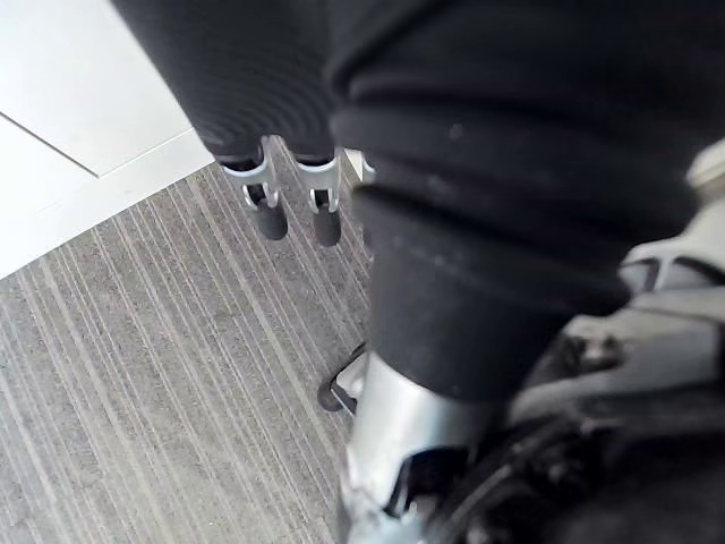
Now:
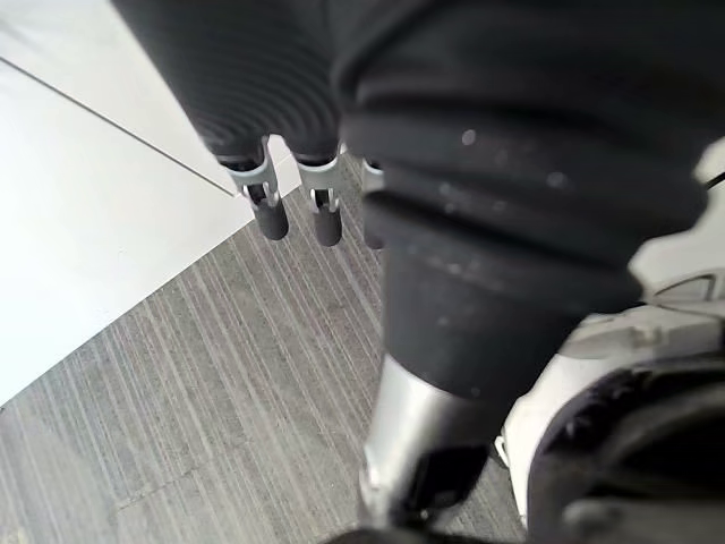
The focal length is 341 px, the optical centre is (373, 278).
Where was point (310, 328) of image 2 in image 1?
[193, 338]
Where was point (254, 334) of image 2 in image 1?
[119, 346]
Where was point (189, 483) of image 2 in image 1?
[22, 535]
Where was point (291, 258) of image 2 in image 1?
[172, 258]
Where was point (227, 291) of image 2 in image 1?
[85, 293]
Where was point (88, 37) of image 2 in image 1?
out of view
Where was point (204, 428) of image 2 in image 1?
[45, 465]
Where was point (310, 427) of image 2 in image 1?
[186, 457]
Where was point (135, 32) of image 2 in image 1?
on the gripper
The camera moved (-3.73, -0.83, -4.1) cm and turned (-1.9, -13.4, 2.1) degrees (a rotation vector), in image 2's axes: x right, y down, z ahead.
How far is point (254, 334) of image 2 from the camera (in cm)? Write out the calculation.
In image 1: (119, 346)
Lens distortion: small
With the camera's turn undone = (119, 346) rotated by (1.9, 13.4, -2.1) degrees = (229, 333)
Disparity in x = 229 - 254 = -25 px
Pixels from centre = 229 - 373 = -144 px
Depth = (focal length · move right - pixels from centre · move ahead) / disparity = (341 · (-3.73) - (-144) · (-4.1)) / (-25) = (-1271.93 - 590.4) / (-25) = -1862.33 / (-25) = 74.5 cm
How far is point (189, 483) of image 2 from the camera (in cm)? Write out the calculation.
In image 1: (22, 535)
Lens distortion: too large to triangulate
Depth ≈ 75.2 cm
